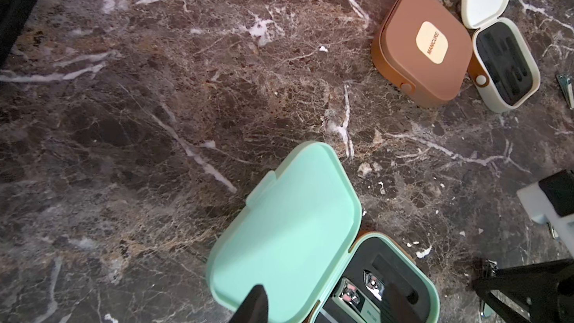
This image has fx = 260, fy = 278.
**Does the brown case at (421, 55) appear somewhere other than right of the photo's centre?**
no

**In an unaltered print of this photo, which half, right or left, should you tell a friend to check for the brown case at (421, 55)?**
right

